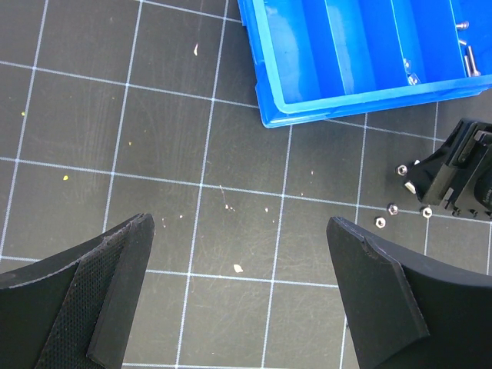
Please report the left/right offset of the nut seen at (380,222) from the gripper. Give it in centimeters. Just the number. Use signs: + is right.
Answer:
+18.5
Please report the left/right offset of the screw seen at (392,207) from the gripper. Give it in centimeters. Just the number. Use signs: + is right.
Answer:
+20.4
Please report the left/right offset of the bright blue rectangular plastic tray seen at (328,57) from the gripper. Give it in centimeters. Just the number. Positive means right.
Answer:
+10.4
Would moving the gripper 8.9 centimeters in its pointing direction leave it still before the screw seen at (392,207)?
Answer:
yep
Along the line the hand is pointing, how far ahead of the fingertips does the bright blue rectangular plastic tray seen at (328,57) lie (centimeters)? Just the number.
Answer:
26.6
